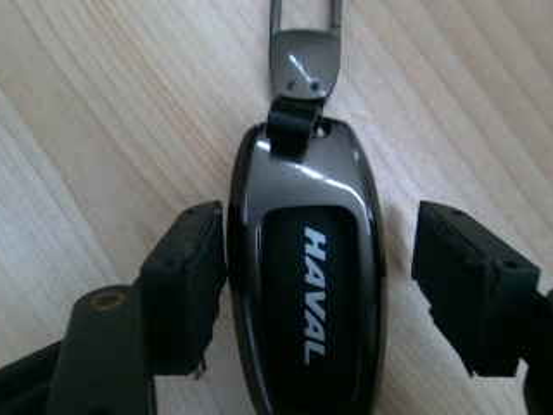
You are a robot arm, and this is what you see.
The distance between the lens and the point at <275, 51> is 11 cm.
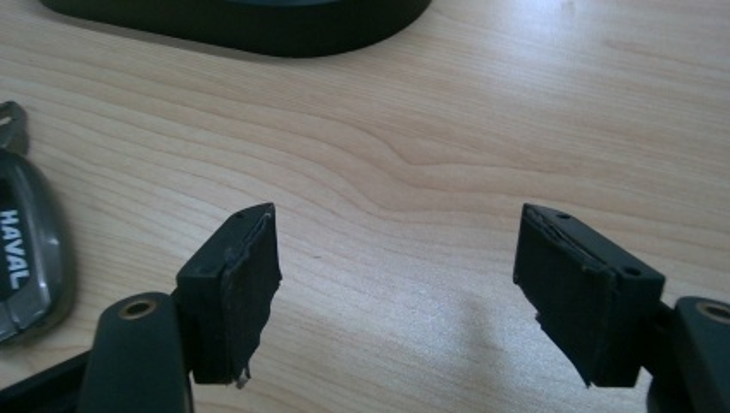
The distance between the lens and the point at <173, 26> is 21 cm.
